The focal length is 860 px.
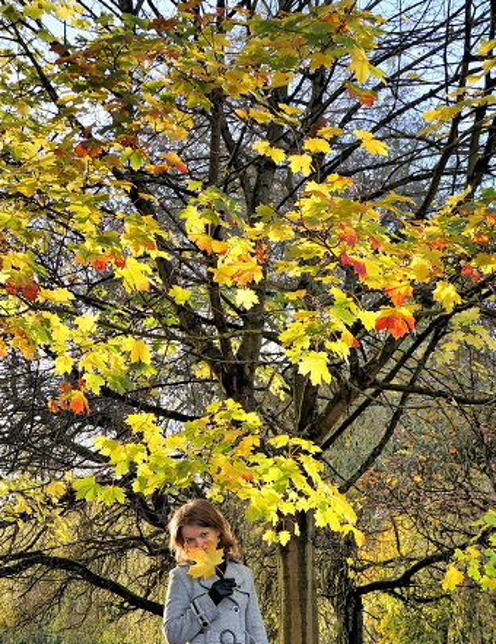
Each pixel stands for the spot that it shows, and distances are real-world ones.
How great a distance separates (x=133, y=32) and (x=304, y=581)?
202 inches

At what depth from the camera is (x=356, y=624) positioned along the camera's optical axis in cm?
1779

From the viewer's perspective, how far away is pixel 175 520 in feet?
13.7

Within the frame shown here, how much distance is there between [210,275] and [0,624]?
12.3 m

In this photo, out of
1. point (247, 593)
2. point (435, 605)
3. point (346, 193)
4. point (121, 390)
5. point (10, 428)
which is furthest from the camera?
point (435, 605)

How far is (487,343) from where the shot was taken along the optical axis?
758cm

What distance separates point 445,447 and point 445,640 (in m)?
7.36

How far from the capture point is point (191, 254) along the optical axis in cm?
737

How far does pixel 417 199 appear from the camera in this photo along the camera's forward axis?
35.6 ft

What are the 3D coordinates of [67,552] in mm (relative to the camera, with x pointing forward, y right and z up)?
(12334, -2678, -3413)

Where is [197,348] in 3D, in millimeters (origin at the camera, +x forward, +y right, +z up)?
(7373, -434, -231)

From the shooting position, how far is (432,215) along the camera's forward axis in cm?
662

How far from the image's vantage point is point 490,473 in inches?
441

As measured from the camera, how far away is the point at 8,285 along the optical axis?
4587 mm

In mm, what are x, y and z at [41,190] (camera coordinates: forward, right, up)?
(4968, -1178, 739)

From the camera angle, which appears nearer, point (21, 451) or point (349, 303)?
point (349, 303)

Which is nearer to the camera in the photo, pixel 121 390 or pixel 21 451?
pixel 121 390

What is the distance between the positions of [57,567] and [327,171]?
672cm

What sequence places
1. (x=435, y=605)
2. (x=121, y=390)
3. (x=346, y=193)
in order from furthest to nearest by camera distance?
(x=435, y=605) → (x=346, y=193) → (x=121, y=390)

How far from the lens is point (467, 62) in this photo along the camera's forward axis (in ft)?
20.8

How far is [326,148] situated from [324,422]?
3361mm

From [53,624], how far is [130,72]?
43.3 ft
